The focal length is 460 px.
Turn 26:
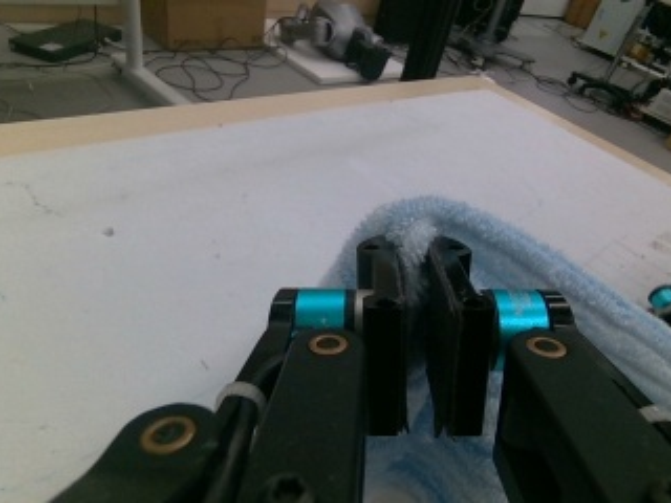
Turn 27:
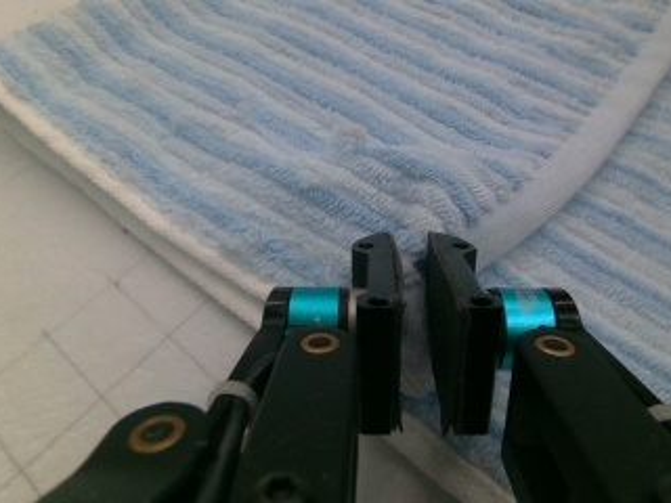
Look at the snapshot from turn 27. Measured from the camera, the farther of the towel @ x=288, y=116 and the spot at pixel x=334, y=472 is the towel @ x=288, y=116.
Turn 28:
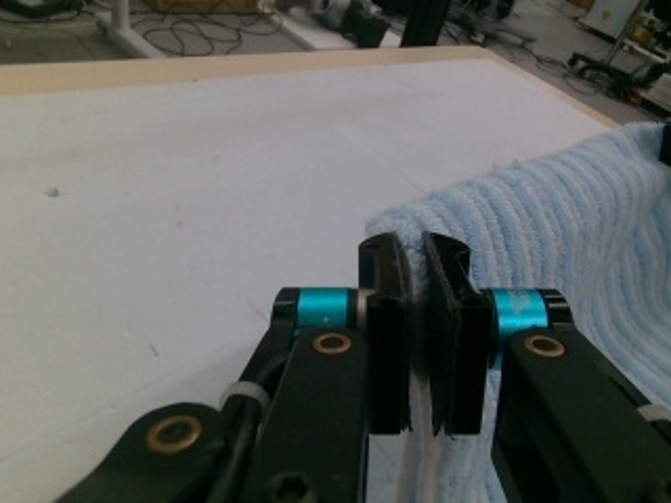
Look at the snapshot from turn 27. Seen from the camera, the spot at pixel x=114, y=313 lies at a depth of 0.12 m.
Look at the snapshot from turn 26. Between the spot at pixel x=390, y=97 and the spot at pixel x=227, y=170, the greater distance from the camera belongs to the spot at pixel x=390, y=97.
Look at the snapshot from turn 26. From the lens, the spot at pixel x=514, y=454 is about 0.07 m away.
